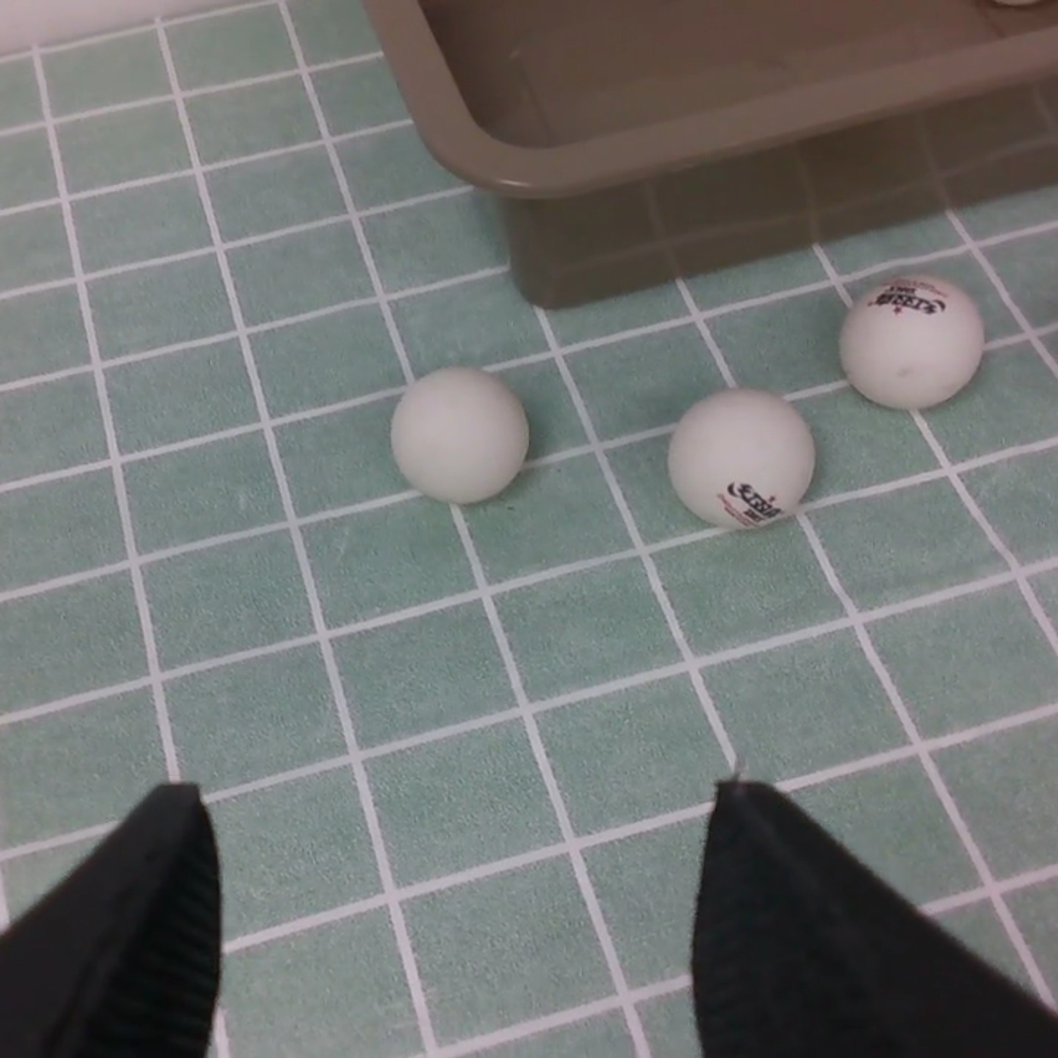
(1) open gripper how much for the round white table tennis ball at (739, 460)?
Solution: Something like 3.9 cm.
